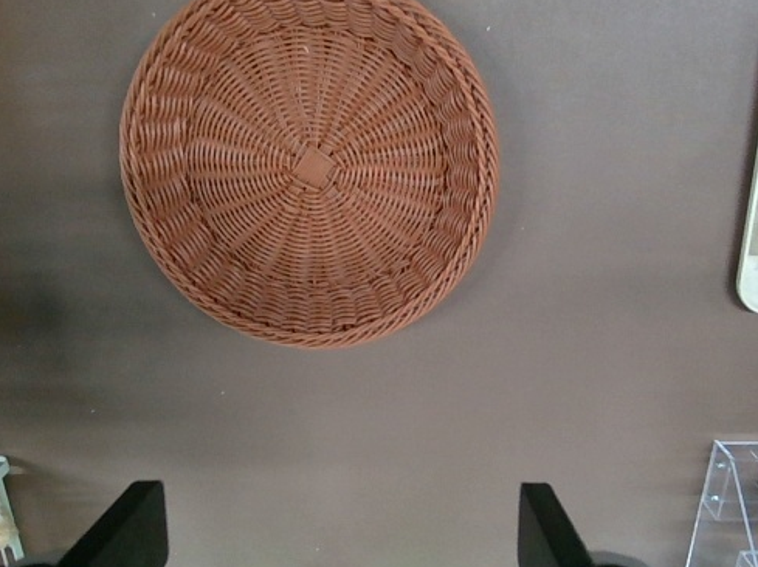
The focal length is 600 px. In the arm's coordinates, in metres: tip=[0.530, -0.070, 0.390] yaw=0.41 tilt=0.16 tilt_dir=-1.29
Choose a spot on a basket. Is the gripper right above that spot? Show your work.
Basket: pixel (310, 140)
Where the gripper would land: (383, 222)
Gap right in the image ≈ -0.059 m
Gap up in the image ≈ 0.069 m
Image right, in the arm's axes = (cos(yaw), sin(yaw)) = (cos(0.41), sin(0.41)) = (0.917, 0.399)
Image up, in the arm's axes = (-sin(yaw), cos(yaw)) = (-0.399, 0.917)
Move = gap right × image right + gap up × image up = -0.059 × (0.917, 0.399) + 0.069 × (-0.399, 0.917) = (-0.082, 0.040) m
New position = tip + move = (0.530, -0.070) + (-0.082, 0.040) = (0.448, -0.030) m
Distance to move = √((-0.082)² + 0.040²) = 0.091 m
Lined up (within 0.02 m)? 0.091 ≥ 0.02, so no
